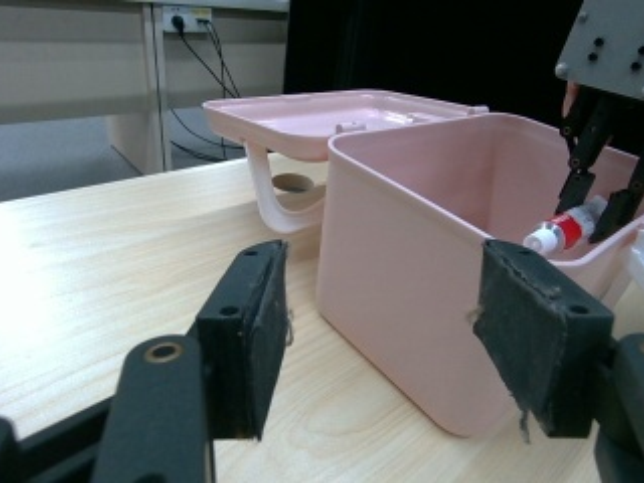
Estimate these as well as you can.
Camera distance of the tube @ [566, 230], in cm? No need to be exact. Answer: around 26 centimeters
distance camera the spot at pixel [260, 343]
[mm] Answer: around 80 millimeters
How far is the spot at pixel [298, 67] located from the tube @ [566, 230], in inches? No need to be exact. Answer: around 53 inches
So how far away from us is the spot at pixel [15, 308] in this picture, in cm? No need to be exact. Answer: around 30 centimeters
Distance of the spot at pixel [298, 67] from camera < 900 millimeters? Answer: no
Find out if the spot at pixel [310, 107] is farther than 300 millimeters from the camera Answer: yes
